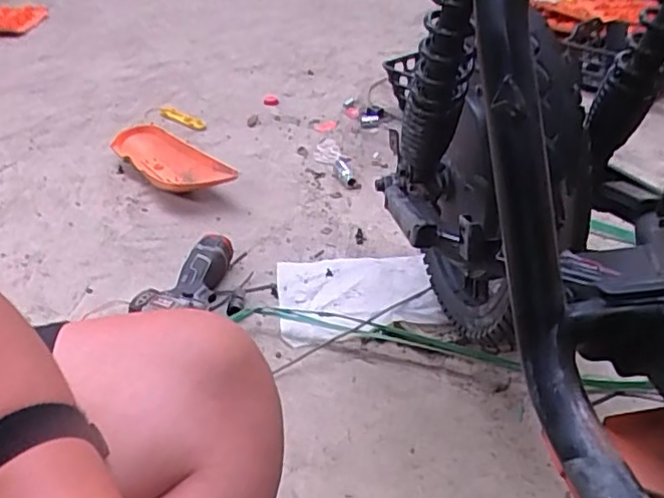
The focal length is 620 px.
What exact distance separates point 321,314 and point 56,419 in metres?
0.521

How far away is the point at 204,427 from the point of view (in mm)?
375

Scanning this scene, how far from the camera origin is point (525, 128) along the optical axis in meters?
0.365

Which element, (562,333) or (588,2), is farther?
(588,2)

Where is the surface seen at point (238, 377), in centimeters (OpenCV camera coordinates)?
(-6.1, 8.3, 40.3)

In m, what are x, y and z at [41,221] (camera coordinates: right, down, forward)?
(-0.487, -0.046, 1.044)

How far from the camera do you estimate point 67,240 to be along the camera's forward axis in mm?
986

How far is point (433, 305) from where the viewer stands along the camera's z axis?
823mm

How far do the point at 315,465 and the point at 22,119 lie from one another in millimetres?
1086

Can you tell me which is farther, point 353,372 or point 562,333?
point 353,372

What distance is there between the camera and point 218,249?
872 millimetres

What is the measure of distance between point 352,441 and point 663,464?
346 millimetres

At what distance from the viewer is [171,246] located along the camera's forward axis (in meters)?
0.962

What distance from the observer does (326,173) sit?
1.132m

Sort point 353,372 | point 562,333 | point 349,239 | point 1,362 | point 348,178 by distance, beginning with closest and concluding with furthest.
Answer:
1. point 1,362
2. point 562,333
3. point 353,372
4. point 349,239
5. point 348,178

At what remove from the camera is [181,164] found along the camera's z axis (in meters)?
1.124

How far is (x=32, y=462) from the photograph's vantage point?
288 millimetres

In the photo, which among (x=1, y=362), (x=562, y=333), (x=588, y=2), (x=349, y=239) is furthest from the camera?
(x=588, y=2)

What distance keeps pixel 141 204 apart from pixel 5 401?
0.798m

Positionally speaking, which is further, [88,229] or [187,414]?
[88,229]

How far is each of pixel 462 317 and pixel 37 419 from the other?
53.0 centimetres

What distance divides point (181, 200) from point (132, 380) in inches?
28.26

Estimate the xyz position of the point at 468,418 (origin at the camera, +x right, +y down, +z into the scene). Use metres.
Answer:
(0.157, 0.194, 0.713)
